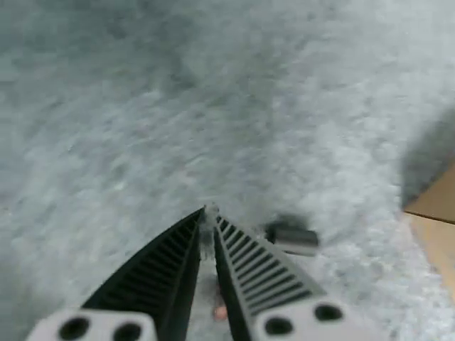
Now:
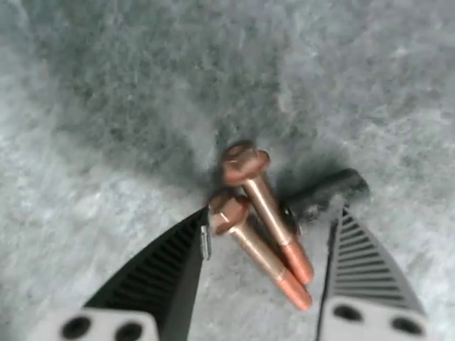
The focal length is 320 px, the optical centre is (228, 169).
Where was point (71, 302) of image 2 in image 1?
out of view
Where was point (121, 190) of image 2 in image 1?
hidden
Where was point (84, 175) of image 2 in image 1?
hidden
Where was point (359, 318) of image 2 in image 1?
on the gripper
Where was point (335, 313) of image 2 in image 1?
on the gripper
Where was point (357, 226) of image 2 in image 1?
on the gripper
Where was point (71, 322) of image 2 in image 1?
on the gripper
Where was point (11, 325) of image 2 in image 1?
out of view
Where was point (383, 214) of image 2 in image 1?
hidden
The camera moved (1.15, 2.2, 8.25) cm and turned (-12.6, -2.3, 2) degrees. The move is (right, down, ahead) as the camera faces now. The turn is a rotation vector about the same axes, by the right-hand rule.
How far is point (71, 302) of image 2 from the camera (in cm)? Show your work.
In image 1: out of view, so can't triangulate
Depth by eye ≈ 13.3 cm
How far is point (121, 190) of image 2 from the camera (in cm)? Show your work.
In image 1: hidden, so can't triangulate
Depth by eye ≈ 12.8 cm
